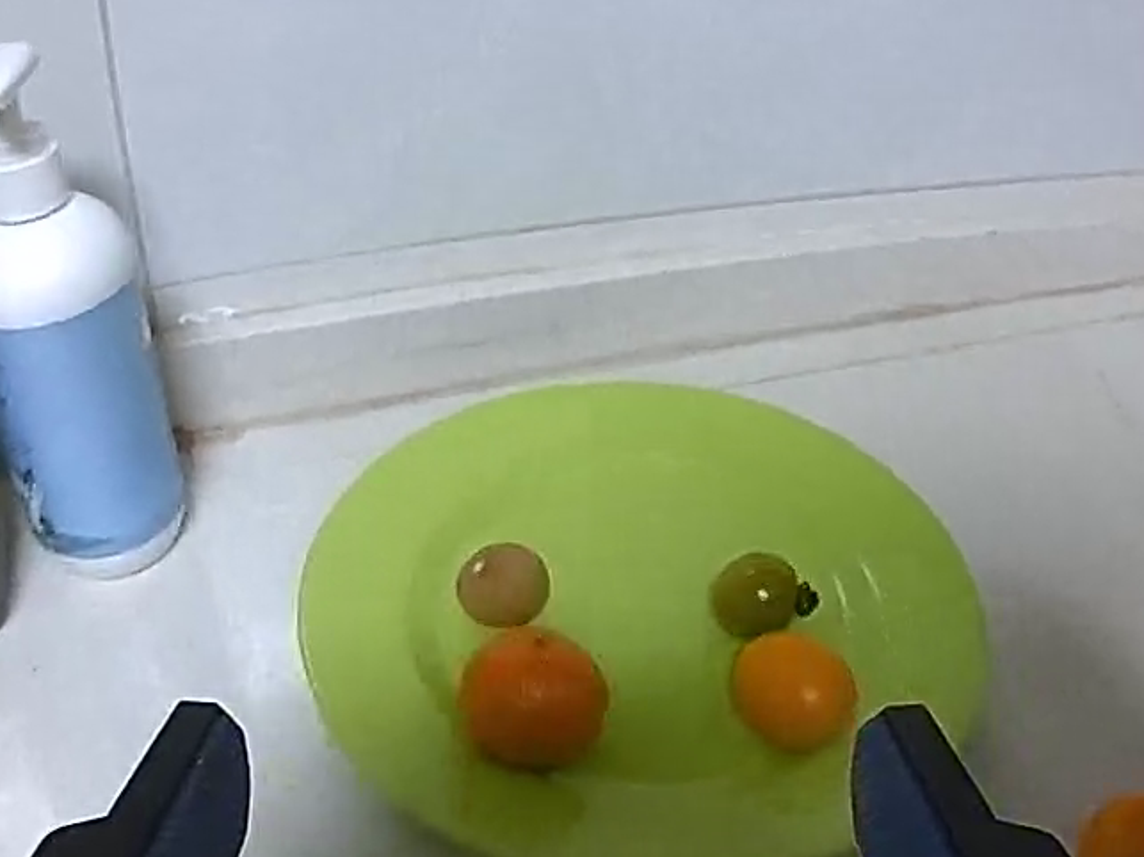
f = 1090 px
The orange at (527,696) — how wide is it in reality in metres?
0.041m.
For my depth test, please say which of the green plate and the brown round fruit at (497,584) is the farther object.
The green plate.
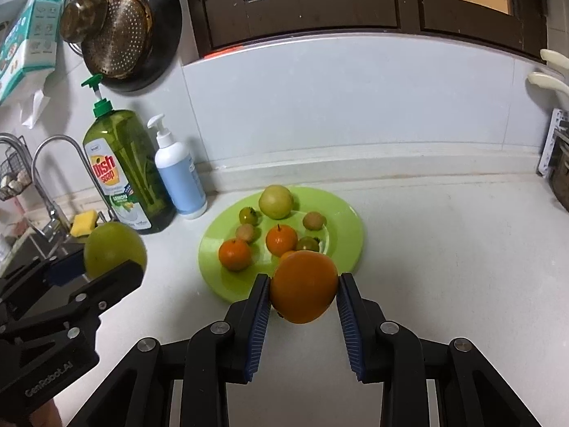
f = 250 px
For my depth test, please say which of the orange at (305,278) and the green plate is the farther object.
The green plate.
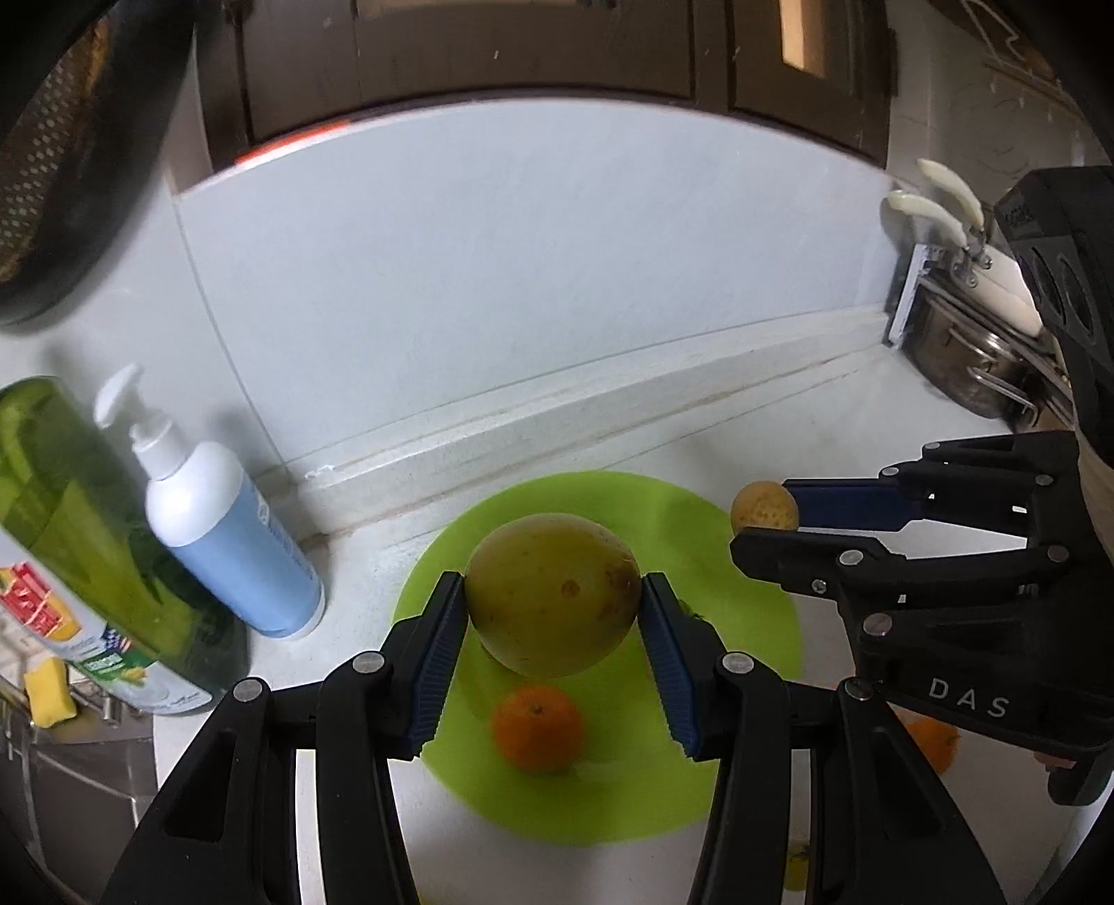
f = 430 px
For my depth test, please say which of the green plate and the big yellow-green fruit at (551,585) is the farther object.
The green plate.
